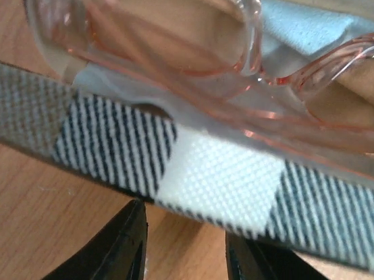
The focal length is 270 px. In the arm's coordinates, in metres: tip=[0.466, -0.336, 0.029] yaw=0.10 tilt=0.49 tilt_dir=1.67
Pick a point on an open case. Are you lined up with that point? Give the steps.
Open case: pixel (225, 185)
Where the gripper would land: (186, 205)
Offset right in the picture ≈ 0.007 m
Offset up in the picture ≈ 0.019 m
Picture right, in the arm's axes = (cos(yaw), sin(yaw)) = (cos(0.10), sin(0.10)) = (0.995, 0.100)
Picture up, in the arm's axes = (-sin(yaw), cos(yaw)) = (-0.100, 0.995)
Move = offset right × picture right + offset up × picture up = 0.007 × (0.995, 0.100) + 0.019 × (-0.100, 0.995) = (0.005, 0.020) m
Goal = tip + move = (0.466, -0.336) + (0.005, 0.020) = (0.471, -0.316) m
Length of the move = √(0.005² + 0.020²) = 0.021 m
Lined up (within 0.02 m)? 0.021 ≥ 0.02, so no
